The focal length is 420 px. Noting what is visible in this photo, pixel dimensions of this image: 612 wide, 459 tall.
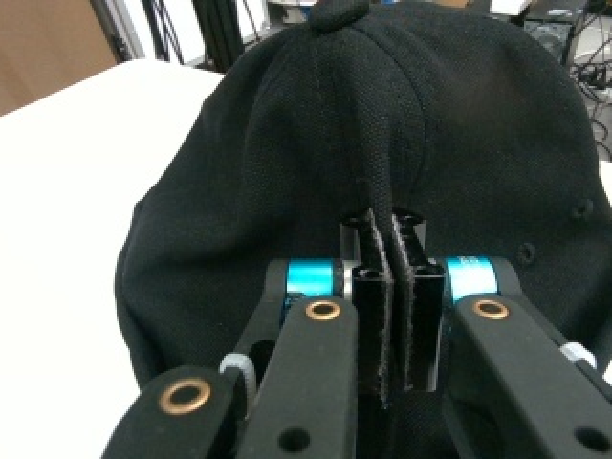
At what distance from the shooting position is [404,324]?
0.08 metres

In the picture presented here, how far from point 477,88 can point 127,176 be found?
0.726ft

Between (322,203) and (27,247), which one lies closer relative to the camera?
(322,203)

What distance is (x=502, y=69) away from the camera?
0.12 metres

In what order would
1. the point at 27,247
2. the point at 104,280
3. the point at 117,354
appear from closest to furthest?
the point at 117,354 → the point at 104,280 → the point at 27,247

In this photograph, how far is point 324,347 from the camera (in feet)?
0.21

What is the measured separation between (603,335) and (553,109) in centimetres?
7.3

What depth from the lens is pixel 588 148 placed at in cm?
12.6

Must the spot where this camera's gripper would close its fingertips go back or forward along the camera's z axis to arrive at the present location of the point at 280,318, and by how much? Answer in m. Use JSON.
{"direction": "back", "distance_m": 0.032}

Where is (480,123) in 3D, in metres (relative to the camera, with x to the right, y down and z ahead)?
(0.051, -0.031, 0.117)

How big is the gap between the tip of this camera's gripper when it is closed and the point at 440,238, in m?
0.03

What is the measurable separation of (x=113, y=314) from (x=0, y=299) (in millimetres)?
61

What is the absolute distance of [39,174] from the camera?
0.28m

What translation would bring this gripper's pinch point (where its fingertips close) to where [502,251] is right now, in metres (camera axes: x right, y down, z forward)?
(0.047, 0.001, 0.020)

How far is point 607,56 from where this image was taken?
170.8 cm

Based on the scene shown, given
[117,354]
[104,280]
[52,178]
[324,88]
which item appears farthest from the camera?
[52,178]

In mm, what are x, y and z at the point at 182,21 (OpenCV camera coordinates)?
(-540, -915, 1865)

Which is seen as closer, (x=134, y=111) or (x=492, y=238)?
(x=492, y=238)

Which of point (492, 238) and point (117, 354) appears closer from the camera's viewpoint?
point (492, 238)

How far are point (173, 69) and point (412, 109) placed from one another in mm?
380

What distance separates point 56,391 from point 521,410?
0.17 meters

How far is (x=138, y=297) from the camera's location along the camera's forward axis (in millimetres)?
132

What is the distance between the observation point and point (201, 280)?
131 millimetres

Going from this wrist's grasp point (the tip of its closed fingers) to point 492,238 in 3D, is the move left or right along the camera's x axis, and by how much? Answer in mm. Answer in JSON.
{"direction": "right", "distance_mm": 43}

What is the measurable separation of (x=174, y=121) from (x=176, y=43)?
2.937 ft

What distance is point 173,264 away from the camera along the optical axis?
132 mm

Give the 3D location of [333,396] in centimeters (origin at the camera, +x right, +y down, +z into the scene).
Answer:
(0.4, 2.2, 5.4)
